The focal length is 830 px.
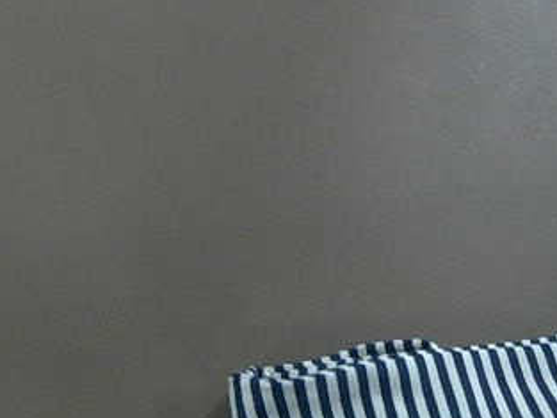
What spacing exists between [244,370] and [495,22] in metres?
0.16

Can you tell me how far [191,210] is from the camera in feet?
0.94

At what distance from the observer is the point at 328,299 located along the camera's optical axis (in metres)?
0.28

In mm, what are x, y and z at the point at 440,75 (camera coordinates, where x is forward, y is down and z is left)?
(303, -50, -60)

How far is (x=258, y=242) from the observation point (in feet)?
0.93

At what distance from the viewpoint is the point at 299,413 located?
255 mm

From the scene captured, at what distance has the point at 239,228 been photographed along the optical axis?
28.6 cm

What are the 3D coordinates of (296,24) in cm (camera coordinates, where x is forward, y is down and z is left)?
(30.8, -7.0, -0.7)

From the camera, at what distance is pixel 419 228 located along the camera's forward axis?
0.29 metres

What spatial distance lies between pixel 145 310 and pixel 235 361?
3.4cm

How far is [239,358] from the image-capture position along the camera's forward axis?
274 millimetres

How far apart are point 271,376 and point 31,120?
0.404 feet

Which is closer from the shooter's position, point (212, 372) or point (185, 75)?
point (212, 372)

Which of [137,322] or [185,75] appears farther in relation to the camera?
[185,75]

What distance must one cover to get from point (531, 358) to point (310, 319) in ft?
0.24

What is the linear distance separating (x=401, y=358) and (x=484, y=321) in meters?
0.04

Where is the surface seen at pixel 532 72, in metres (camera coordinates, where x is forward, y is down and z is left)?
(0.304, -0.052, -0.096)

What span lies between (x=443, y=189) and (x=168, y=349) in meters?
0.11

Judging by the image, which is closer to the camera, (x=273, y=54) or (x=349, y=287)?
(x=349, y=287)

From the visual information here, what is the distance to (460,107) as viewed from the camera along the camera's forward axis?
0.30m

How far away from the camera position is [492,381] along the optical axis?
0.26 metres
